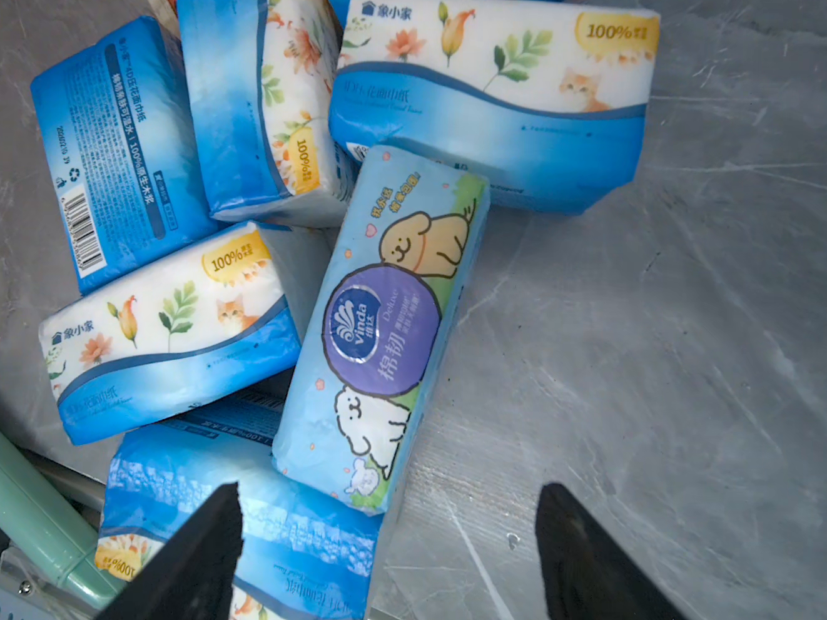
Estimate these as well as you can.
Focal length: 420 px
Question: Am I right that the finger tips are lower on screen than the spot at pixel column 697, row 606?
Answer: no

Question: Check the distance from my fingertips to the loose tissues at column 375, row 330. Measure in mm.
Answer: 77 millimetres

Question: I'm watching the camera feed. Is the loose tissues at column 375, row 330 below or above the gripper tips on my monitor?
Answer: above

